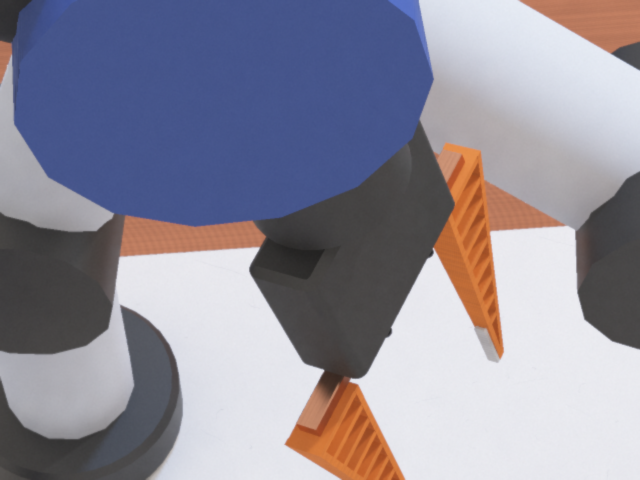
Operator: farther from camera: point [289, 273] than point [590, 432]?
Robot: no
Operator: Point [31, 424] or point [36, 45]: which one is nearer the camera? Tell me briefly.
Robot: Going with point [36, 45].
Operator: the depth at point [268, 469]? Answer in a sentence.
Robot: I'd estimate 110.1 centimetres.
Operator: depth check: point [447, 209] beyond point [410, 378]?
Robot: no
